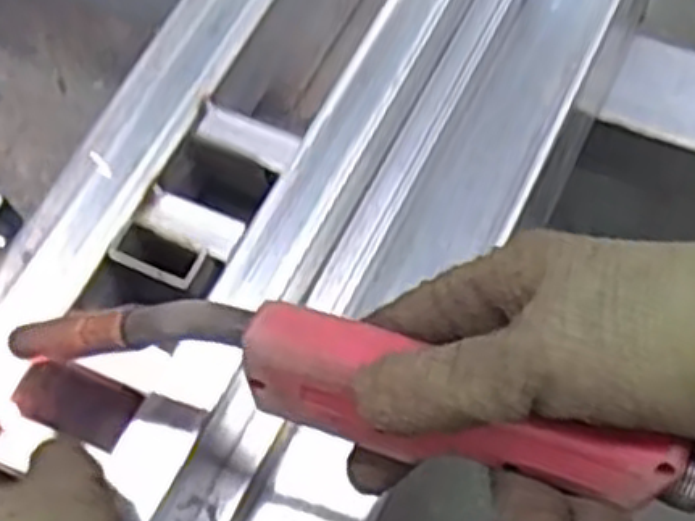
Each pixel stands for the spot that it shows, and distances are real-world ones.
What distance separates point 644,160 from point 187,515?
421 mm

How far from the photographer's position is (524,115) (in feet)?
1.91

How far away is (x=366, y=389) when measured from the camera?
33.3 cm

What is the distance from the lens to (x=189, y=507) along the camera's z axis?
481mm

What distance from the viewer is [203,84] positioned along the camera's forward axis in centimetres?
51.8

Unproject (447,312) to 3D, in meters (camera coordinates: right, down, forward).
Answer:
(0.034, 0.017, 0.352)

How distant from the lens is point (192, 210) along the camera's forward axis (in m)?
0.50

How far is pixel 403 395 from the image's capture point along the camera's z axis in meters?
0.32

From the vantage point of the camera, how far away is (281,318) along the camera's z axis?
0.36m

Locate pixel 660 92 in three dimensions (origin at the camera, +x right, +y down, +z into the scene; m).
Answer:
(0.222, -0.119, 0.721)

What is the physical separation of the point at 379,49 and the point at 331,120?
5.0 cm

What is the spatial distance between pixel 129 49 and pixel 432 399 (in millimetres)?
714

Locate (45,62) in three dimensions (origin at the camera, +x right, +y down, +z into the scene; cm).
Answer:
(-25.8, -17.2, 95.6)

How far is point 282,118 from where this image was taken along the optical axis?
1.850 feet

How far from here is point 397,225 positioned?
54.6 centimetres

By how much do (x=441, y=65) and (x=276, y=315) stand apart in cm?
24.2

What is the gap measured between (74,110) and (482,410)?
2.333ft
